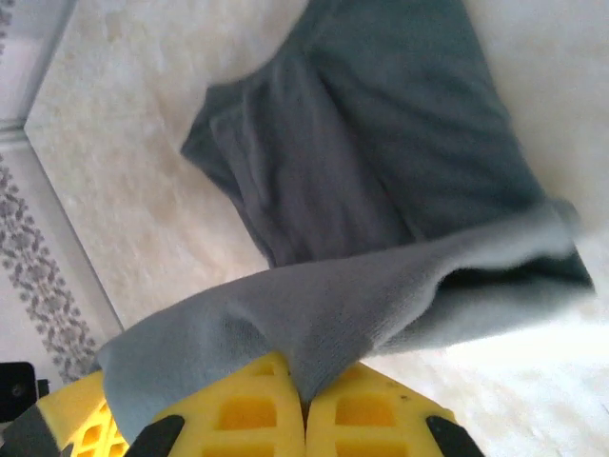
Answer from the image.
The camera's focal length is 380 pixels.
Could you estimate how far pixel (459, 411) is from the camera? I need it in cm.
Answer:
28.6 cm
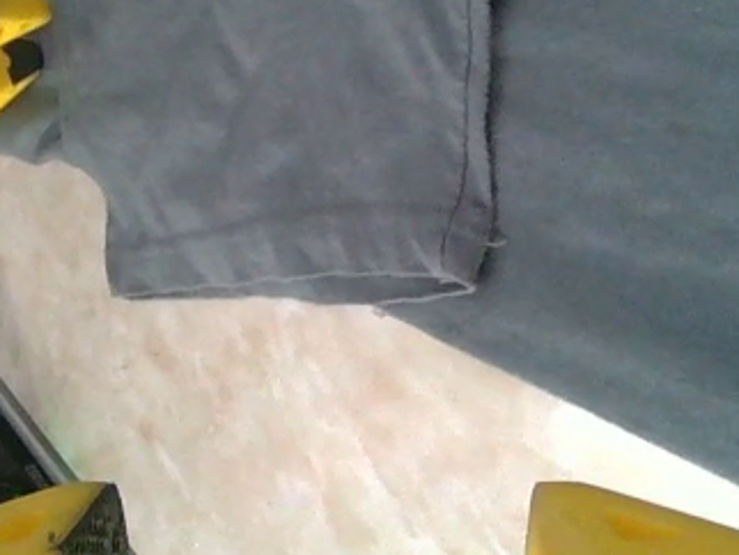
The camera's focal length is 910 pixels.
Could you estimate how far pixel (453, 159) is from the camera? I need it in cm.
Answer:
25.0 cm
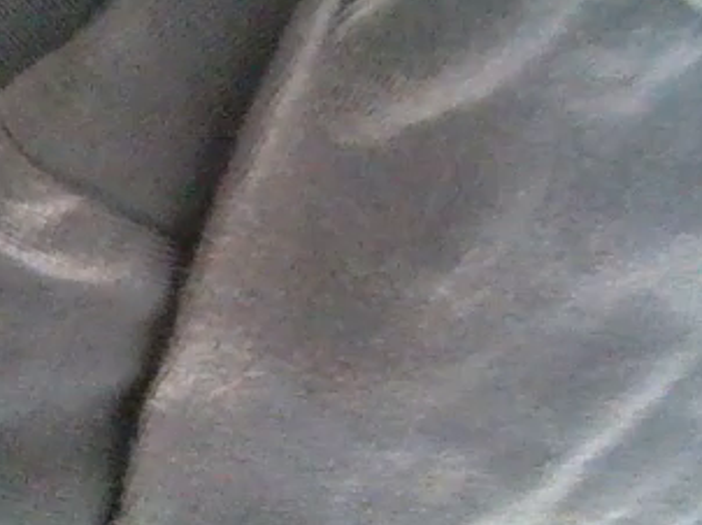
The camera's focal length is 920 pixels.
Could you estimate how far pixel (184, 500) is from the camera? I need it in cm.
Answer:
10.6 cm
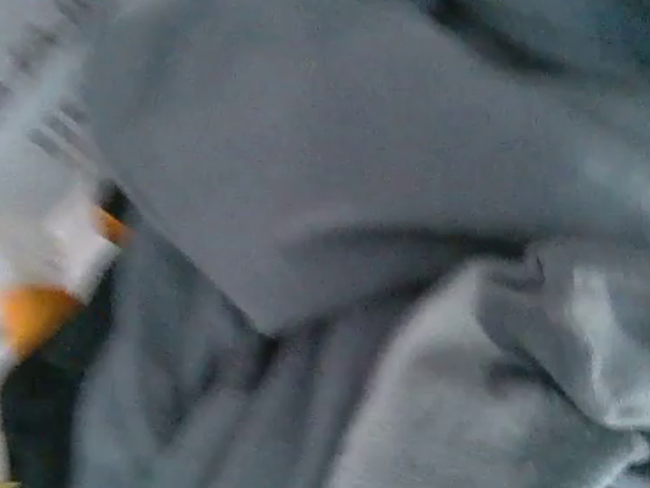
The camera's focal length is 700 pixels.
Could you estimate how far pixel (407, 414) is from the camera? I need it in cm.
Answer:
14.9 cm
